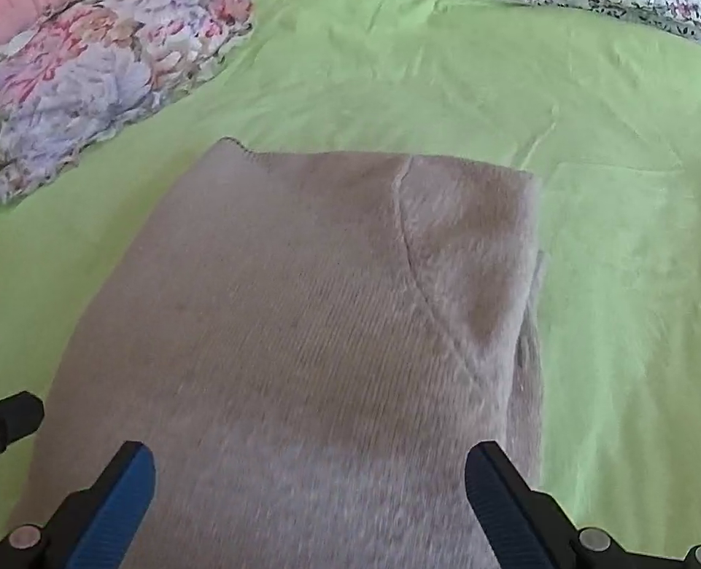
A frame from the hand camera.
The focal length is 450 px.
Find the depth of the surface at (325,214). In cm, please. 25.3 cm
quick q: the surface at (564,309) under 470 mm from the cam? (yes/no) Yes
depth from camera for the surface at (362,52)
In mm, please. 486 mm
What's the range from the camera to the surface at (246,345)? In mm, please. 177 mm
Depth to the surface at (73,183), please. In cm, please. 43.6 cm
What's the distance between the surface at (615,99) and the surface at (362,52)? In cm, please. 28.9 cm
